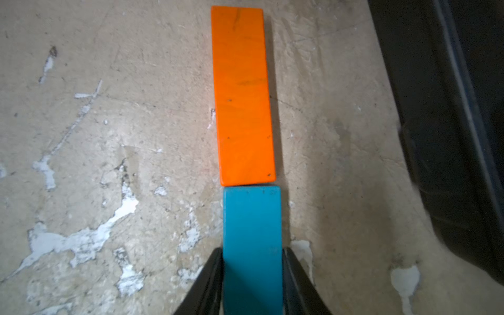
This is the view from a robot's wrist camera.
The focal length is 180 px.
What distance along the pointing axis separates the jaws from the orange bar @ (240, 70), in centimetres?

Roughly 3.9 centimetres.

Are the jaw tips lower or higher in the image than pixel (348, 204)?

Lower.

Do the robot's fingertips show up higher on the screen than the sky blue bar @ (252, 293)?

Yes.

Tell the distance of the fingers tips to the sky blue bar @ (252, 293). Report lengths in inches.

Roughly 0.6 inches.

